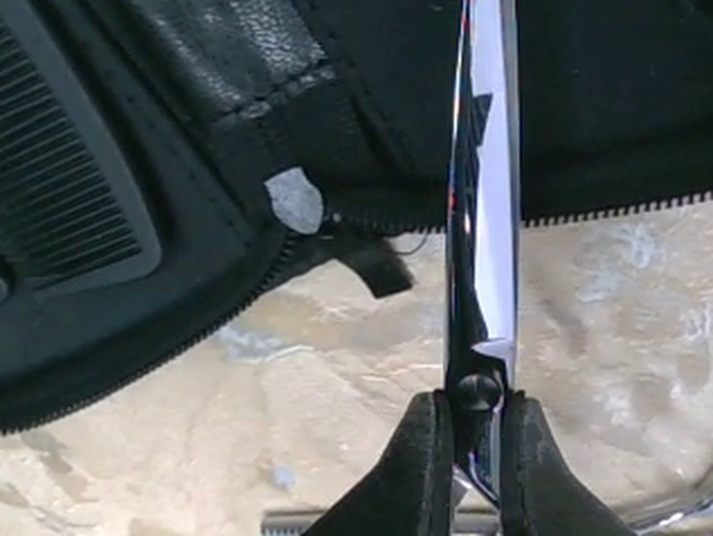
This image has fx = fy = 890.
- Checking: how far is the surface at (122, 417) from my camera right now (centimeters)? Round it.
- 22 centimeters
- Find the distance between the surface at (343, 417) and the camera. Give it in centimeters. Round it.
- 21 centimeters
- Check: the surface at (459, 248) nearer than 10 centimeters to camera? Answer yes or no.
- no
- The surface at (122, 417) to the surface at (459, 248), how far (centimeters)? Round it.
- 12 centimeters
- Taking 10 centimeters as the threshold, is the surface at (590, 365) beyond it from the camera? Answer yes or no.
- yes
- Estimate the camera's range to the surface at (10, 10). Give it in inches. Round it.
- 6 inches
